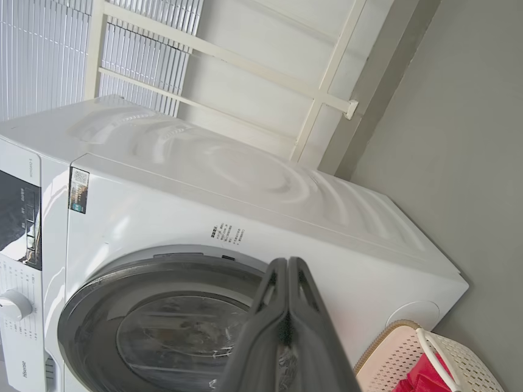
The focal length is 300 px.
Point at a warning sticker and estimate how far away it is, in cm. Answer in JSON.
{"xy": [80, 176], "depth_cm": 39.9}
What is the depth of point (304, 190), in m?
0.613
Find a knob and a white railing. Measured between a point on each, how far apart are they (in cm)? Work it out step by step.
Knob: pixel (14, 307), depth ≈ 49.8 cm
White railing: pixel (171, 33), depth ≈ 98.2 cm
Difference across the image ≈ 77.5 cm
Depth difference = 98.2 − 49.8 = 48.4 cm
Total distance = √(difference across the image² + depth difference²) = √(77.5² + 48.4²) = 91.4 cm
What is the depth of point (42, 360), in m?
0.569
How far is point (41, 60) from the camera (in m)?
1.077
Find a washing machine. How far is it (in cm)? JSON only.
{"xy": [147, 213], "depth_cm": 42.4}
